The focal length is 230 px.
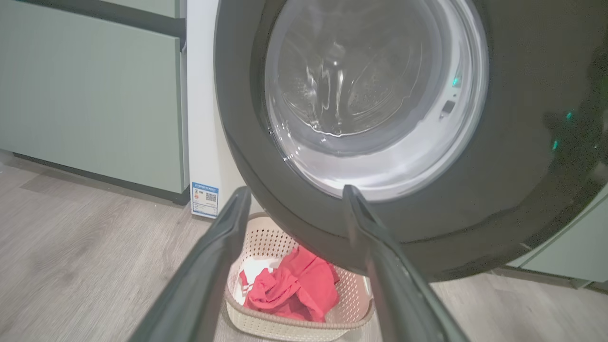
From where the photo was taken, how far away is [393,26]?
38.4 cm

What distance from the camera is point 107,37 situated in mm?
415

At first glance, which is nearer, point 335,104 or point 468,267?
point 468,267

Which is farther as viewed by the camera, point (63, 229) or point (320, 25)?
point (63, 229)

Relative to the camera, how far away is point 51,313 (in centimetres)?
42.4

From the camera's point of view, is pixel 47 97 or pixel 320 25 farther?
pixel 47 97

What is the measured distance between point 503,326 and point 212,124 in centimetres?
97.8

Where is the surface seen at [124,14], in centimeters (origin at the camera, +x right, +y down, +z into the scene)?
(-32.0, -29.5, 39.3)

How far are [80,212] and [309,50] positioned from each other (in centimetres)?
73.4

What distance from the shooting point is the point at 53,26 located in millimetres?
406

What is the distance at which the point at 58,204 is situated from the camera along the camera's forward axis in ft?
2.01

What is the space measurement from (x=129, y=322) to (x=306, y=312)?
1.182 ft

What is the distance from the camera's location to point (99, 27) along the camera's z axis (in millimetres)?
406

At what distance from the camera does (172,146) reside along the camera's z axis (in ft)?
1.78

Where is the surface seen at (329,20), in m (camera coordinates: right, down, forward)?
(0.043, -0.273, 0.391)

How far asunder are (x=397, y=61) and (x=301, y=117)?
209mm

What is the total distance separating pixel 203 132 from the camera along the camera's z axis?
50.1 cm

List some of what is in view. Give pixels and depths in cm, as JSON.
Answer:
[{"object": "cream basket", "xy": [285, 327], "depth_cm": 42.6}, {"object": "red clothes", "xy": [294, 289], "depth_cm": 46.7}]
